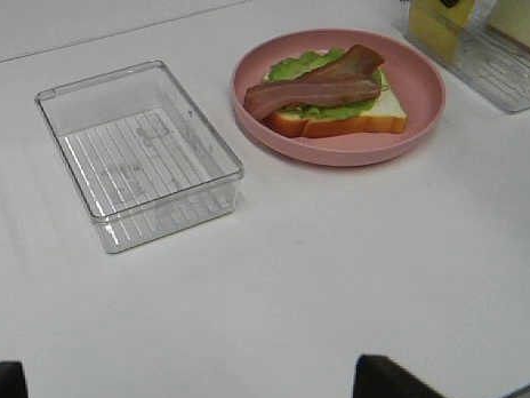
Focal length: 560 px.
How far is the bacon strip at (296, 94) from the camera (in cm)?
53.8
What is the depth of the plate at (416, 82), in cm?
53.9
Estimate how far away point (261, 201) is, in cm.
50.8
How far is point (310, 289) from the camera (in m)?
0.442
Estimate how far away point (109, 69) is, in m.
0.657
